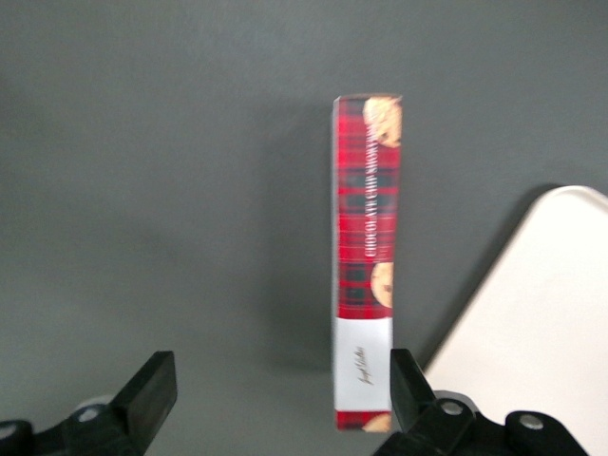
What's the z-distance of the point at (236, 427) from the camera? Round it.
0.37 m
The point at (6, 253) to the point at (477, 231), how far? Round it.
0.44 m
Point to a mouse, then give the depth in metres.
I can't see the mouse here.
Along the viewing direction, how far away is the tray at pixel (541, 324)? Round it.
0.36 m
